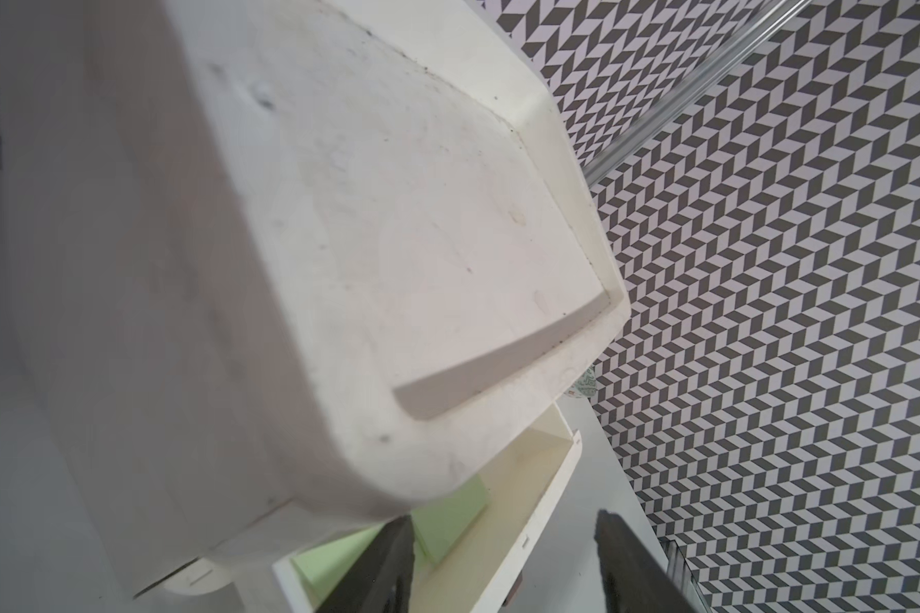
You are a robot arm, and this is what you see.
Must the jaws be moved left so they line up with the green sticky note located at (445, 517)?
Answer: yes
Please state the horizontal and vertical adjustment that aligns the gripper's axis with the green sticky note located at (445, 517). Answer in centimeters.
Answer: 3.4 centimeters to the left; 14.0 centimeters down
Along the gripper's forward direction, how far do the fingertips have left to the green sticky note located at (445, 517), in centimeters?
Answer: 10.4 centimeters
